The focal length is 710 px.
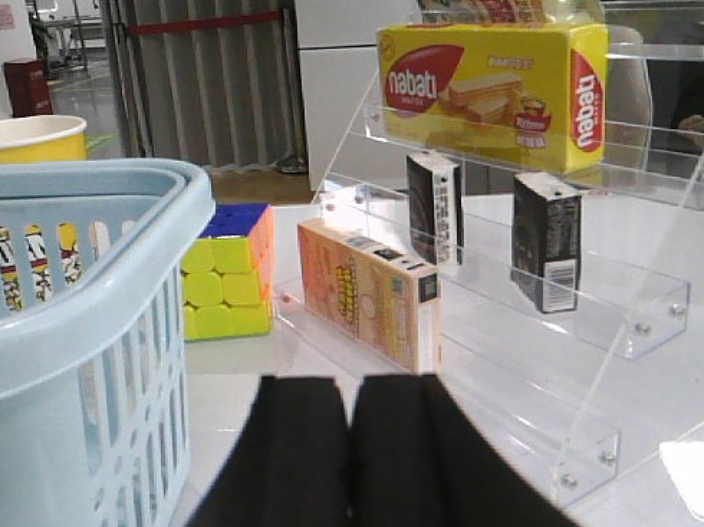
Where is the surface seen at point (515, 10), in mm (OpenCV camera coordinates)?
(112, -174, 486)

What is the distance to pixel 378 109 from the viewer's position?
23.21 inches

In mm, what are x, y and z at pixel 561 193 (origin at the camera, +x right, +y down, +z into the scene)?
(120, -41, 409)

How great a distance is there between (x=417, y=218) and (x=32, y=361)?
0.346m

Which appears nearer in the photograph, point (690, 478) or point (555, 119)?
point (690, 478)

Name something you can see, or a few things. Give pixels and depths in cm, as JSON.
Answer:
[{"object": "orange box", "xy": [367, 293], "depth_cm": 52.3}, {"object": "nabati box", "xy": [492, 88], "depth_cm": 48.5}, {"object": "puzzle cube", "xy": [230, 274], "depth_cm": 56.7}]

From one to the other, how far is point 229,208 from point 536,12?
301mm

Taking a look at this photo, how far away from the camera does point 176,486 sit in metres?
0.391

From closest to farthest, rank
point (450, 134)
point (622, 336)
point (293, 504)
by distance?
point (293, 504)
point (622, 336)
point (450, 134)

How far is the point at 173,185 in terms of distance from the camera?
372 millimetres

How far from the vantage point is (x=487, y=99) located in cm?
49.1

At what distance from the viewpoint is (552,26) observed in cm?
44.5

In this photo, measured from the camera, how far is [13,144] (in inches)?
20.92

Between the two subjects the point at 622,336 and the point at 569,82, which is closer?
the point at 622,336

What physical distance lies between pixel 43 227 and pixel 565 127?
1.051 ft

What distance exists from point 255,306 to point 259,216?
0.262 feet

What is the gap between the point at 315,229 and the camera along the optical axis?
0.568 metres

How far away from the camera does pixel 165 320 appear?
34.7 centimetres
